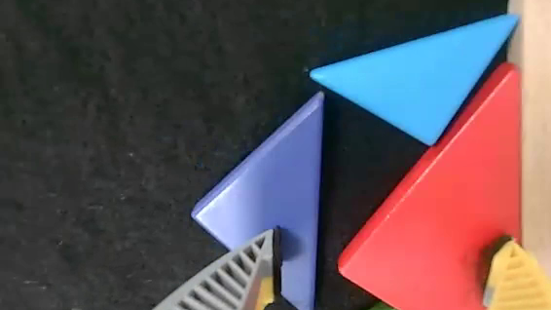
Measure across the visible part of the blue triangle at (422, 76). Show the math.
Actual size ≈ 2.4 cm
Opposite edges: (412, 41), (439, 137)
Size in pixels = sqrt((439 - 412)^2 + (137 - 41)^2) = 100 px
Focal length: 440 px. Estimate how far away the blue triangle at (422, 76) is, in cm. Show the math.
Distance = focal length * actual size / size in pixels = 440 * 2.4 / 100 = 10.6 cm
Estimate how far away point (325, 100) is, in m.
0.111
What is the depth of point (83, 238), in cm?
12.8
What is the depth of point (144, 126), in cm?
11.5
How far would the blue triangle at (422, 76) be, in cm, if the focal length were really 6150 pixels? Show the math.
Distance = focal length * actual size / size in pixels = 6150 * 2.4 / 100 = 147.6 cm
